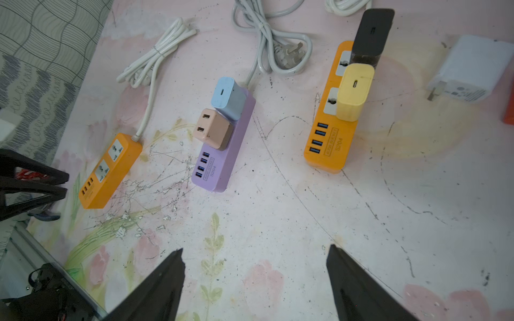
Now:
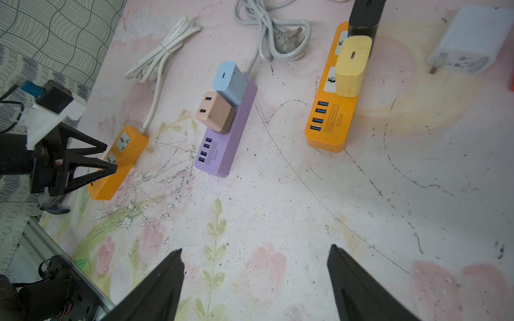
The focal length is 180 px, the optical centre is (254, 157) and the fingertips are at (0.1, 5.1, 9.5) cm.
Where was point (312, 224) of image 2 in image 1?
[309, 244]
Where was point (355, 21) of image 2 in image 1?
[358, 49]
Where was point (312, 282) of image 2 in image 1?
[308, 301]
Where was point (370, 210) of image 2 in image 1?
[365, 233]
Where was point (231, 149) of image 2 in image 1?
[228, 165]
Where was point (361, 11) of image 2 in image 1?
[364, 39]
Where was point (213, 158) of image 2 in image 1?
[211, 174]
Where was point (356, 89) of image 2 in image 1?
[356, 114]
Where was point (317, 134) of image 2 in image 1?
[316, 156]
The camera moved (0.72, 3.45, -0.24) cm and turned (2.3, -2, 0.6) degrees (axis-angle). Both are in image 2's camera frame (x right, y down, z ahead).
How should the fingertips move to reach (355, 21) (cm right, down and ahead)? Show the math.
Same point in image 1: (358, 49)
Lens distortion: small
Corrected for the turn = (358, 49) rotated by (-2.3, 2, -0.6) degrees = (363, 55)
Shift in y = 55 − 21 = 34 px
Pixels from centre = 55 − 157 = -102 px
Depth = (focal length × move down − pixels from centre × move ahead) ÷ shift = (180 × 3.45 − (-102) × (-0.24)) ÷ 34 = (621 − 24.48) ÷ 34 = 596.52 ÷ 34 = 17.5 cm
Right of the camera ≈ 9.8 cm
Down from the camera ≈ -12.3 cm
Offset = (right, down, depth) − fingertips = (9.8, -12.3, 17.5) − (0.1, 5.1, 9.5) = (9.7, -17.4, 8.0) cm
Would the fingertips close on that exact spot? no
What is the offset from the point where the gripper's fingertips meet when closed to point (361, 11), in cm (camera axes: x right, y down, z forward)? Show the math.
Same point in image 1: (364, 39)
Lens distortion: small
Corrected for the turn = (364, 39) rotated by (-2.3, 2, -0.6) degrees = (369, 45)
Shift in y = 45 − 11 = 34 px
Pixels from centre = 45 − 157 = -112 px
Depth = (focal length × move down − pixels from centre × move ahead) ÷ shift = (180 × 3.45 − (-112) × (-0.24)) ÷ 34 = (621 − 26.88) ÷ 34 = 594.12 ÷ 34 = 17.5 cm
Right of the camera ≈ 10.4 cm
Down from the camera ≈ -13.3 cm
Offset = (right, down, depth) − fingertips = (10.4, -13.3, 17.5) − (0.1, 5.1, 9.5) = (10.3, -18.4, 8.0) cm
Would the fingertips close on that exact spot? no
